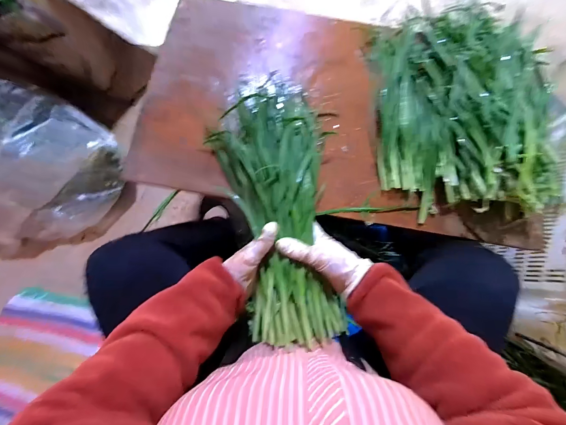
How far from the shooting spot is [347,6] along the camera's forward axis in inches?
39.77

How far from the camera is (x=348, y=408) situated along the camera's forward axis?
0.629ft

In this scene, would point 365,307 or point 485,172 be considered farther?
point 485,172

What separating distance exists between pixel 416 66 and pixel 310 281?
1.485 ft

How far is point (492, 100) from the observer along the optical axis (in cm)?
43.6

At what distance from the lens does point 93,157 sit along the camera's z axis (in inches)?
26.54

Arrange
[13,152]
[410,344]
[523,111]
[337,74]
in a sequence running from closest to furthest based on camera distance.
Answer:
[410,344] < [523,111] < [337,74] < [13,152]

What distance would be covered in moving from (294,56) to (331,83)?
0.350 ft

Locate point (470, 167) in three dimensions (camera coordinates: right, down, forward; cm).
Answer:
(31.6, -7.6, 44.1)

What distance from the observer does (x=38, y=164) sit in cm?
68.0

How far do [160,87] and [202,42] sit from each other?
0.454 ft

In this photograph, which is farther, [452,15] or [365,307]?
[452,15]

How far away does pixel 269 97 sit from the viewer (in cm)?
43.4

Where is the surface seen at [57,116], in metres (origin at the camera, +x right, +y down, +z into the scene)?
(-0.601, -0.257, 0.697)

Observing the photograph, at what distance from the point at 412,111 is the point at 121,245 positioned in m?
0.530

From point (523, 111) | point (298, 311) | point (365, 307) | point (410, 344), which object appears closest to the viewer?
point (410, 344)

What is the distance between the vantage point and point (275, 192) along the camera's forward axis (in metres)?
0.377

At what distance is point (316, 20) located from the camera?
0.563 meters

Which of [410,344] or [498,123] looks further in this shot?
[498,123]

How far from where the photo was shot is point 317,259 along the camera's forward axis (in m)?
0.347

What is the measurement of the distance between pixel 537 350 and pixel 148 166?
2.681 ft

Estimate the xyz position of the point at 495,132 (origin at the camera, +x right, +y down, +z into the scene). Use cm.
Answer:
(34.4, -12.9, 42.3)

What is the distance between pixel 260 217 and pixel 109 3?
2.722 feet
